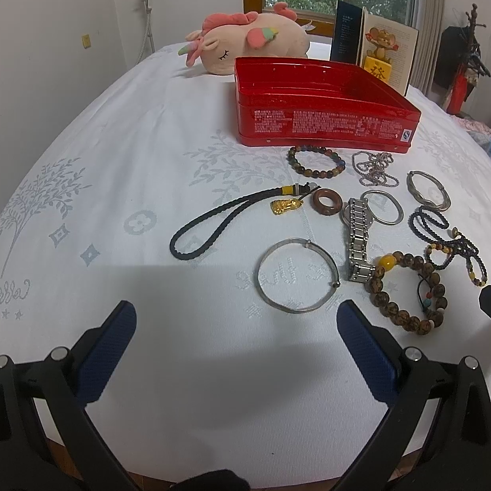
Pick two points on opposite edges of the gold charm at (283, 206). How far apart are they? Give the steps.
True size: about 2.9 cm
Edges: (271, 208), (302, 204)
Size in pixels = sqrt((302 - 271)^2 + (208 - 204)^2) = 31 px
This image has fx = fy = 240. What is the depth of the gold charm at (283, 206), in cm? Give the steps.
Distance from the camera = focal length * true size / size in pixels = 240 * 2.9 / 31 = 22.5 cm
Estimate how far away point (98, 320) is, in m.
0.16
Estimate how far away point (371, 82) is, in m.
0.32
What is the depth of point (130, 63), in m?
1.42
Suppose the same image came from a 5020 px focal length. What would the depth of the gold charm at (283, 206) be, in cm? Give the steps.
Distance from the camera = focal length * true size / size in pixels = 5020 * 2.9 / 31 = 469.6 cm
